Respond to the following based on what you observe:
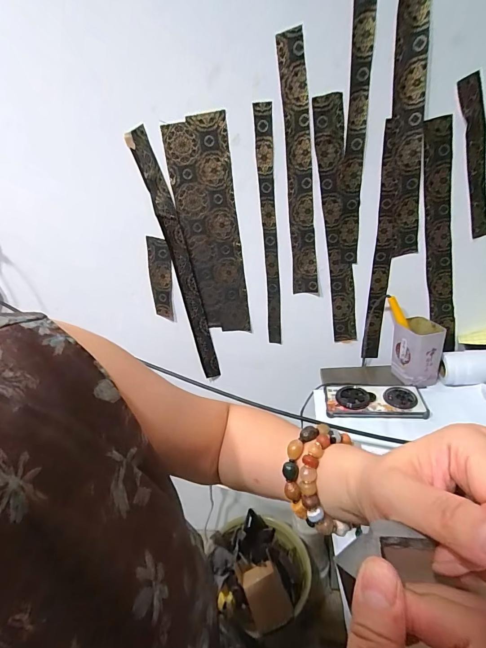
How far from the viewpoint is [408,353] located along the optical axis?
24.31 inches

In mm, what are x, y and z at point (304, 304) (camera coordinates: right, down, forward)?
(127, -39, 683)

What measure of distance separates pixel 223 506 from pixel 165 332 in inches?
22.65

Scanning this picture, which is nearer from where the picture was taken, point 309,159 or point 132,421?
point 132,421

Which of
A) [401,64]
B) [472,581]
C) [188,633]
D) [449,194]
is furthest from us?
[449,194]

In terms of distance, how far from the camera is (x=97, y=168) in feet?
2.13

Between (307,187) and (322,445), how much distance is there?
47.1 cm

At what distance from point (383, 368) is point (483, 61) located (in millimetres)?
531

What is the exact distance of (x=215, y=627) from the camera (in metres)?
0.24

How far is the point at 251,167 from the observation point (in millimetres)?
590

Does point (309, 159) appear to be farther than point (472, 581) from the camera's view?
Yes

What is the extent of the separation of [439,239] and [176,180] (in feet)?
1.61

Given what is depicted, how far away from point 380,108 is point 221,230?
0.32 meters

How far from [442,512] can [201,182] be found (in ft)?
1.98

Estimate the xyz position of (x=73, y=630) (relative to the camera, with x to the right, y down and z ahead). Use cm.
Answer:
(-8.5, 15.3, 16.5)

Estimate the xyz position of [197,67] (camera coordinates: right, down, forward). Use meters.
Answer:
(-0.071, -0.405, 0.522)

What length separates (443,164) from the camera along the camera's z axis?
0.54 metres

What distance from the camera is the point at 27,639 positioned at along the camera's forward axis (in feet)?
0.48

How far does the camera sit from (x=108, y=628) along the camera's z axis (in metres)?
0.18

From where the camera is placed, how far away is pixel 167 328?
744 mm

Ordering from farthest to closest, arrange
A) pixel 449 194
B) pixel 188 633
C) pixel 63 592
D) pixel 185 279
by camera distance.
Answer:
pixel 185 279 > pixel 449 194 > pixel 188 633 > pixel 63 592

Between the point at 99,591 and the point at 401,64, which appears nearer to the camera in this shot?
the point at 99,591

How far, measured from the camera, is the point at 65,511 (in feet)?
0.60
